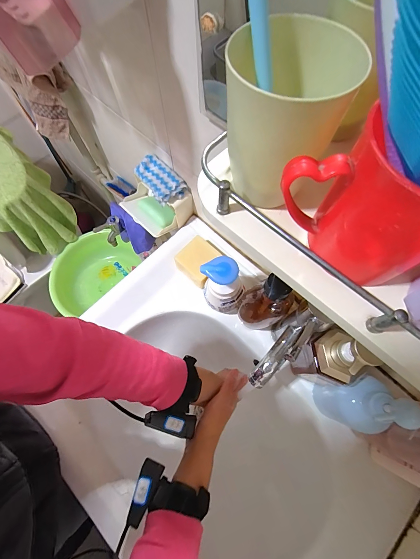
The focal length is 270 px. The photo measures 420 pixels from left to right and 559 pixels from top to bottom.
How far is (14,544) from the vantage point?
218mm

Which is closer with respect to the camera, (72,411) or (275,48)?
(275,48)

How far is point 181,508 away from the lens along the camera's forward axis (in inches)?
12.72

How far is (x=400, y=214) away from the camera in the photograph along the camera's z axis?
5.29 inches

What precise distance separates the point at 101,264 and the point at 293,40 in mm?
949

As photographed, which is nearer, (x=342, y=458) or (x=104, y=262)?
(x=342, y=458)

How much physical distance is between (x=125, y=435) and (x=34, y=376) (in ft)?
1.08

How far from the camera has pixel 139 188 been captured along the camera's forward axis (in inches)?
22.50

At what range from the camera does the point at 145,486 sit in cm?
35.4

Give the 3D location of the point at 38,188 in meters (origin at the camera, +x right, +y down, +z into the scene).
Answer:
(-0.494, -0.262, 0.782)

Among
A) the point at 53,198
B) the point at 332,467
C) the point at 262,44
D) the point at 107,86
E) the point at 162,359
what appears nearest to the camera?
the point at 262,44

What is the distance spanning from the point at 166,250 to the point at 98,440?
1.210 ft

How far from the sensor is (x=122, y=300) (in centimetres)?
53.6

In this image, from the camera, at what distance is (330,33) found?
167mm

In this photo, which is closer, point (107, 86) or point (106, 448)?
point (106, 448)

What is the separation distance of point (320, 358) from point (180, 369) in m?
0.20

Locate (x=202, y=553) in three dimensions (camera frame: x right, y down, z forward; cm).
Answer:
(-1.2, 43.2, 42.8)

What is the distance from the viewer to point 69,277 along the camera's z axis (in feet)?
3.15

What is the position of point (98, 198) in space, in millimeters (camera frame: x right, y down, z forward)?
(-542, -393, 1317)

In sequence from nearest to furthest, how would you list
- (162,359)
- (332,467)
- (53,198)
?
1. (162,359)
2. (332,467)
3. (53,198)

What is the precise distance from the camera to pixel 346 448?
1.539 ft

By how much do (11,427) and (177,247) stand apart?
0.40 m

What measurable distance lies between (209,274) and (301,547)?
17.34 inches
